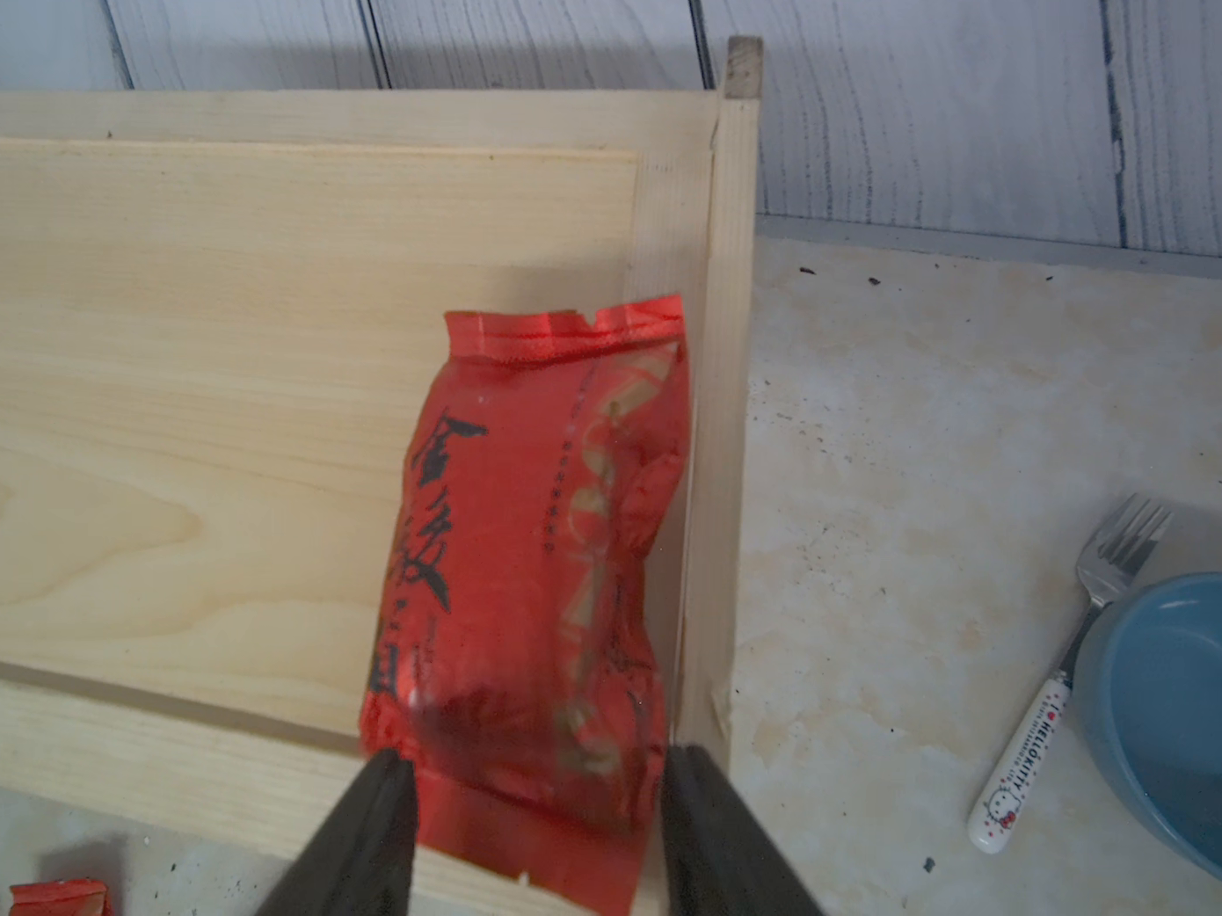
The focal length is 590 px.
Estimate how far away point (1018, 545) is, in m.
0.309
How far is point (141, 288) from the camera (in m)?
0.176
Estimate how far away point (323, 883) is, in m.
0.065
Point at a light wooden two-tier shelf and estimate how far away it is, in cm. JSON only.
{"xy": [119, 410], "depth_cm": 16.4}
